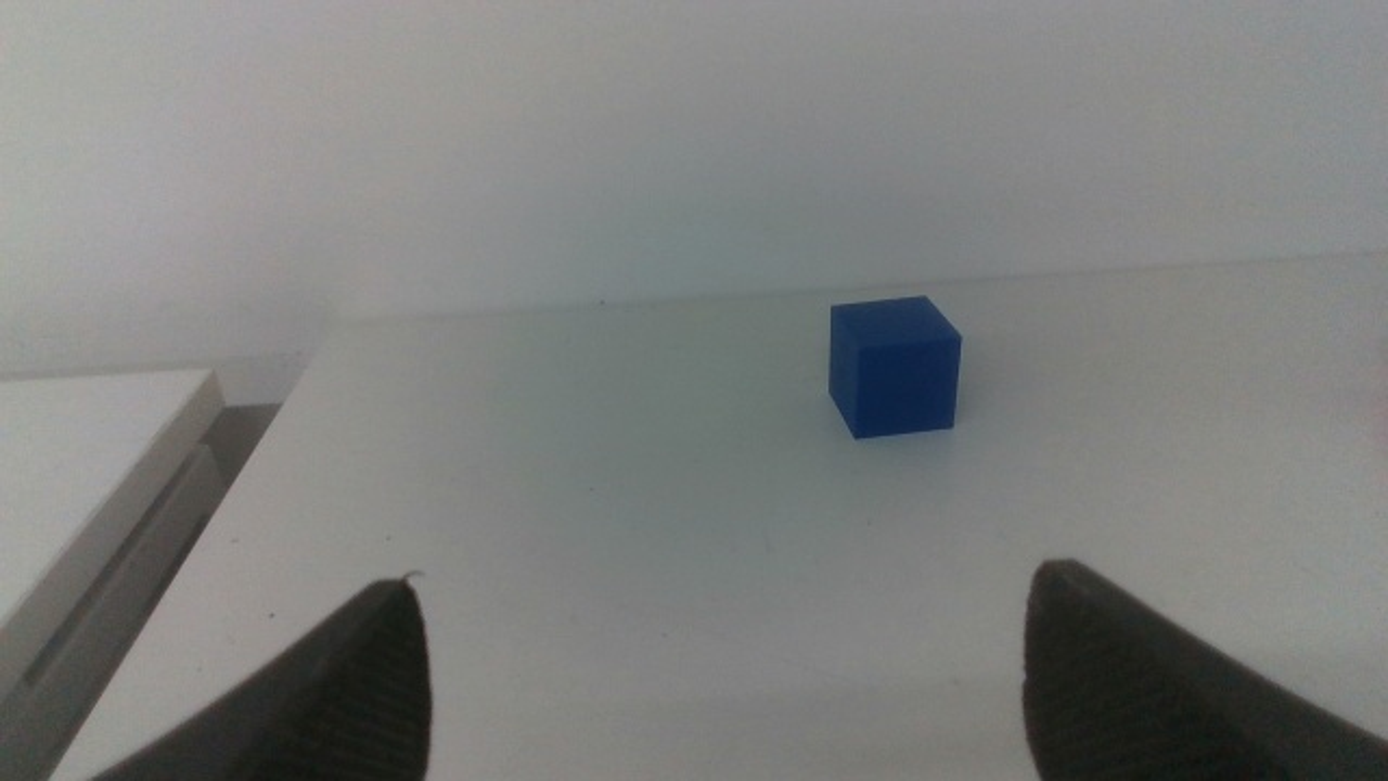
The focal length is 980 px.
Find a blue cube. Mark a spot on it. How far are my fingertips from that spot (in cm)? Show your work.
Where the fingertips would meet: pixel (726, 647), depth ≈ 11.9 cm
Blue cube: pixel (894, 339), depth ≈ 45.5 cm
Ahead = object depth − fingertip depth = 45.5 − 11.9 = 33.6 cm
Right of the fingertips ≈ 8.9 cm
Down from the fingertips ≈ -5.5 cm
Straight-line distance = √(ahead² + right² + down²) = √(33.6² + 8.9² + (-5.5)²) = 35.2 cm
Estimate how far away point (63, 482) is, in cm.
47.5
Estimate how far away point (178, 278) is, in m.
0.603
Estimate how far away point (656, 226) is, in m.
0.605
